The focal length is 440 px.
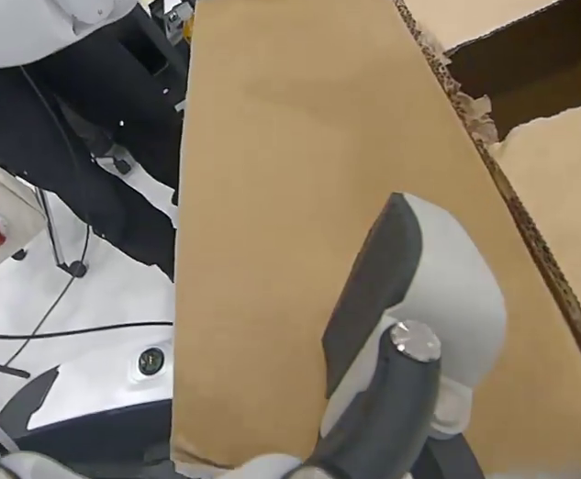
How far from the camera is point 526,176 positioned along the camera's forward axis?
0.585 feet

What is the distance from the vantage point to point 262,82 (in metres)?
0.250

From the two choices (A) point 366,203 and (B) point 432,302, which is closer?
(B) point 432,302

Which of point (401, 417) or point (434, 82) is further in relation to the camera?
point (434, 82)

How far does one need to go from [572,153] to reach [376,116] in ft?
0.249

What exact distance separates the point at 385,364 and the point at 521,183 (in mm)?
126

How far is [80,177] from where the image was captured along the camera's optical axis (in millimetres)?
737

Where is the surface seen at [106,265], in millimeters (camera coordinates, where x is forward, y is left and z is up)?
(1399, 601, -108)

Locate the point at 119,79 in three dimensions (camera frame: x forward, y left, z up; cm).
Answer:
(69.7, 28.9, 26.6)

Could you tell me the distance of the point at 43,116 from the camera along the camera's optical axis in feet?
2.090

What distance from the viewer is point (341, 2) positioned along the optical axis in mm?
278

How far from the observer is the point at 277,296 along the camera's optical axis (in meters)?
0.181

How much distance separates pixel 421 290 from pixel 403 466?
0.027 meters

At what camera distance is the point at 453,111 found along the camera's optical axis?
0.212 m

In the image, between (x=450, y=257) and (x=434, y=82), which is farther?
(x=434, y=82)

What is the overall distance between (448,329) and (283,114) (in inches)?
6.62

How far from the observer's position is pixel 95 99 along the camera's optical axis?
694 millimetres

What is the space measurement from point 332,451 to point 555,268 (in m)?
0.122

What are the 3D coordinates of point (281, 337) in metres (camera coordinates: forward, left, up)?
(0.172, 0.005, -0.037)

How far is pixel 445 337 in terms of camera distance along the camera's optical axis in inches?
3.47

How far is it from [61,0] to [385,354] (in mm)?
449
